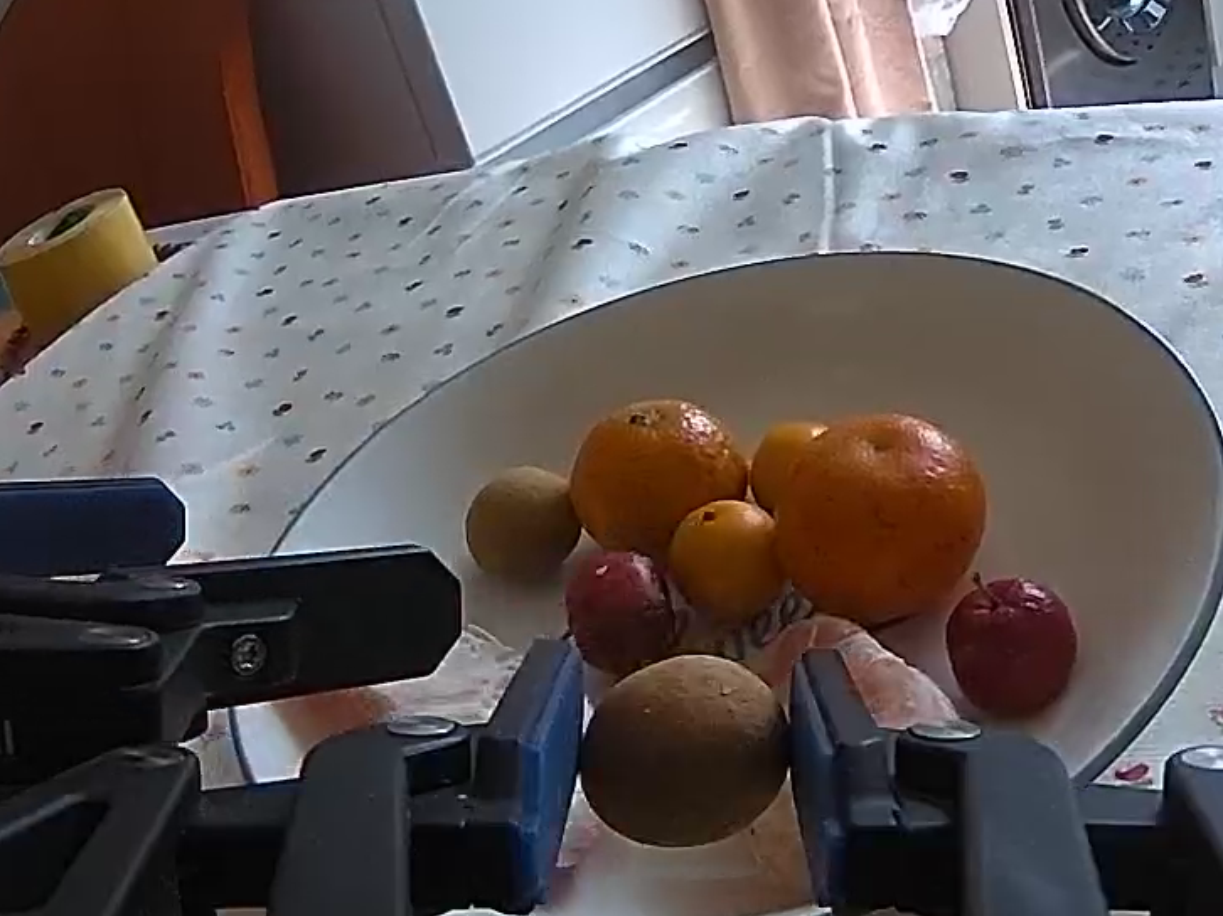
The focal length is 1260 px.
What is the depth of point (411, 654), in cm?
16.7
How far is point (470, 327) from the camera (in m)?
0.44
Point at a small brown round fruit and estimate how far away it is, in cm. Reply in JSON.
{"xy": [689, 736], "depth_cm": 12.3}
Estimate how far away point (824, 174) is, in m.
0.47
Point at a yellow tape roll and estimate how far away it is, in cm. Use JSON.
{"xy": [63, 266], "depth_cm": 56.5}
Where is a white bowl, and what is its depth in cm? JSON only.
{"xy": [1082, 418], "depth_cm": 26.2}
